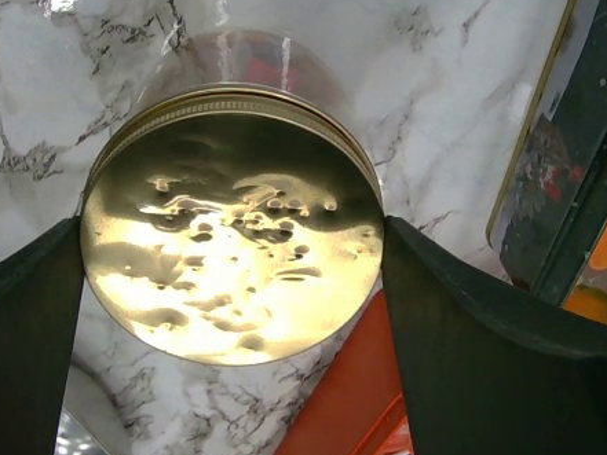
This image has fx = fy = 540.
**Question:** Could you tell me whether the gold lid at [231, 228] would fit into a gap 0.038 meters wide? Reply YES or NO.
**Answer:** NO.

